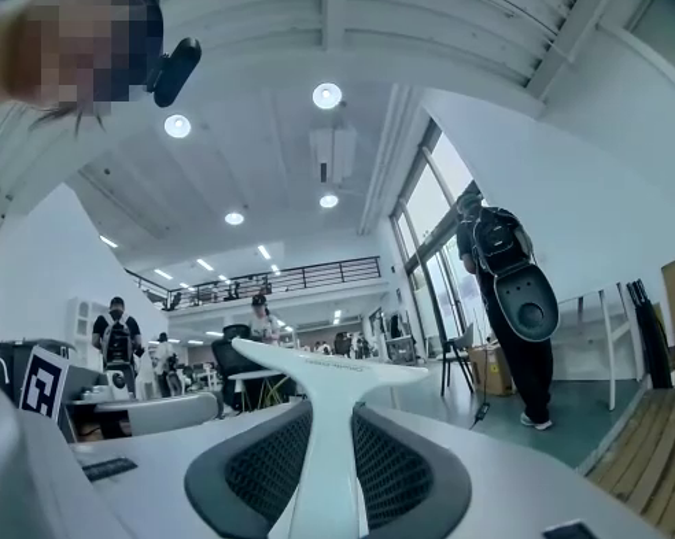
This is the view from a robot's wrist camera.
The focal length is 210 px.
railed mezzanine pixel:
(273, 274)
